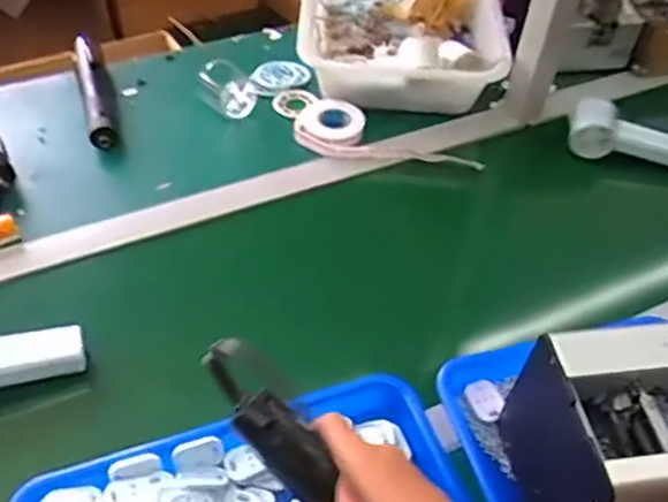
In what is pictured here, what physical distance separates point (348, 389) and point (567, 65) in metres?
0.68

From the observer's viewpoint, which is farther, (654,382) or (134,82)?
(134,82)

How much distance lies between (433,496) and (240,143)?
55.7 centimetres

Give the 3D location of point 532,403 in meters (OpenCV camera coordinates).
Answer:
(0.154, 0.119, 0.543)

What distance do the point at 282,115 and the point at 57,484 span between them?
537mm

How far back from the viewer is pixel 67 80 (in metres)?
0.90

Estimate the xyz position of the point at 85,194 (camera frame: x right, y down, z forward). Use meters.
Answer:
(-0.294, -0.068, 0.829)

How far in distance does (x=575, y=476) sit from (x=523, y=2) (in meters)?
0.76

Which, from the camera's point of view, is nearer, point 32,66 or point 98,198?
point 98,198

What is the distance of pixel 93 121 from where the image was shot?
837mm

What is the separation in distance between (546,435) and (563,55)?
26.84 inches

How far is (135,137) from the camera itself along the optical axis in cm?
88.1

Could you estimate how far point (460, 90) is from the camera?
0.89 metres

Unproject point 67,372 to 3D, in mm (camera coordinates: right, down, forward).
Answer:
(-238, 108, 623)

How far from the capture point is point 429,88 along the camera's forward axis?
881 mm

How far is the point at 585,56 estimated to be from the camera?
3.379 ft

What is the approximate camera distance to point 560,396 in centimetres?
49.1

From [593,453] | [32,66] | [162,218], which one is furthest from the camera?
[32,66]

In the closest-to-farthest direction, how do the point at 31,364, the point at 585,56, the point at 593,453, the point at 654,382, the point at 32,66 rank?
1. the point at 593,453
2. the point at 654,382
3. the point at 31,364
4. the point at 585,56
5. the point at 32,66

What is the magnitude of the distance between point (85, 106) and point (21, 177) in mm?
116

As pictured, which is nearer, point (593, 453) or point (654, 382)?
point (593, 453)

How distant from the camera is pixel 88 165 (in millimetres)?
825

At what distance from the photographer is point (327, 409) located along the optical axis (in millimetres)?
603
